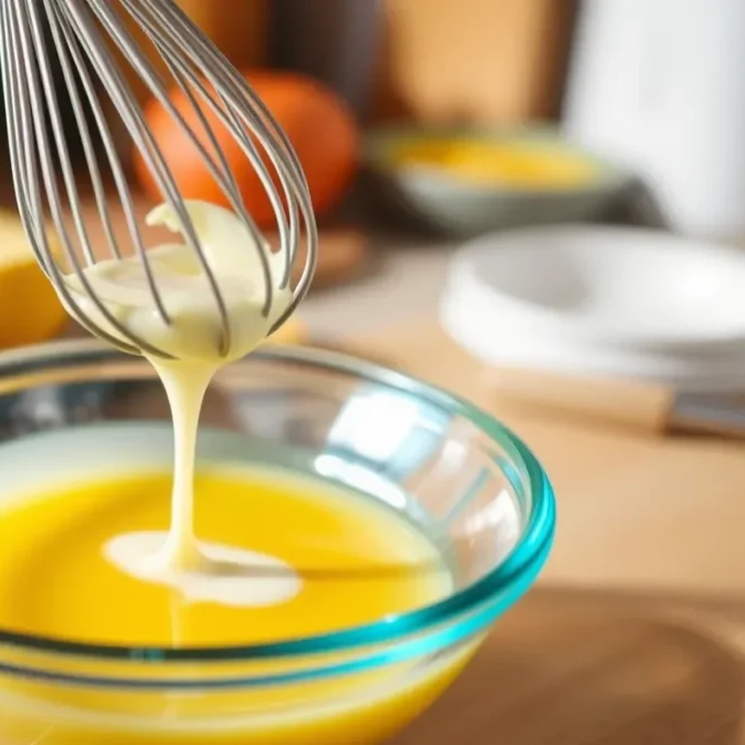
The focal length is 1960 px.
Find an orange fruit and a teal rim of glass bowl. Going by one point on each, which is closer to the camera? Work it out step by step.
Orange fruit: pixel (295, 116), depth ≈ 84.7 cm
Teal rim of glass bowl: pixel (360, 641), depth ≈ 45.1 cm
Compare the depths: 45.1 < 84.7
Closer: teal rim of glass bowl
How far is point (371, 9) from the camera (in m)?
0.989
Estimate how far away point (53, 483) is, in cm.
58.0
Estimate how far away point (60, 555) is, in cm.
54.1
